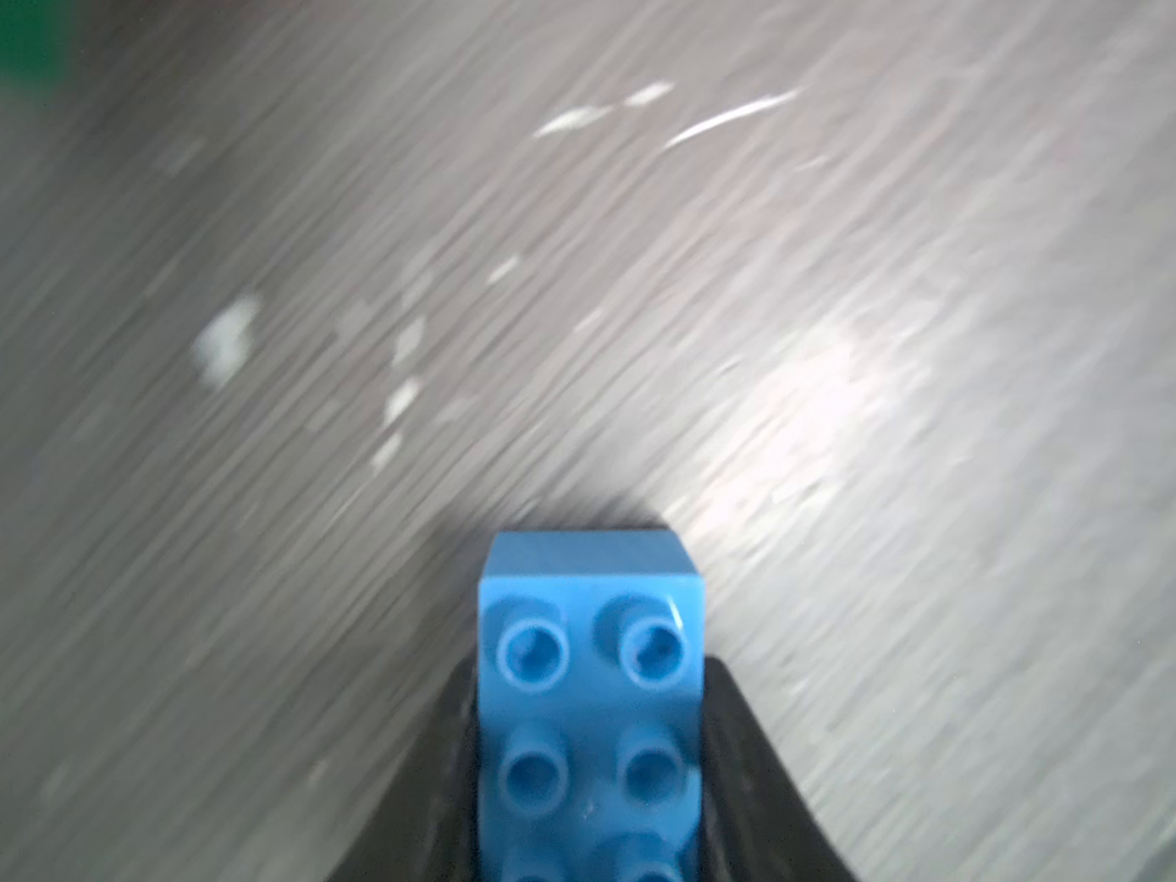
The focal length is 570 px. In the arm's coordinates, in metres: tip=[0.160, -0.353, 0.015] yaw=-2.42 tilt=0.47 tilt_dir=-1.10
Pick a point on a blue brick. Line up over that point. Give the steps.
Blue brick: pixel (590, 600)
Spot straight below the gripper: (579, 696)
Offset right in the image ≈ -0.001 m
Offset up in the image ≈ 0.022 m
Image right, in the arm's axes = (cos(yaw), sin(yaw)) = (cos(-2.42), sin(-2.42)) = (-0.751, -0.661)
Image up, in the arm's axes = (-sin(yaw), cos(yaw)) = (0.661, -0.751)
Move = offset right × image right + offset up × image up = -0.001 × (-0.751, -0.661) + 0.022 × (0.661, -0.751) = (0.015, -0.016) m
New position = tip + move = (0.160, -0.353) + (0.015, -0.016) = (0.175, -0.369) m
Length of the move = √(0.015² + (-0.016)²) = 0.022 m
Lined up to begin with (within 0.02 m)? 0.022 ≥ 0.02, so no
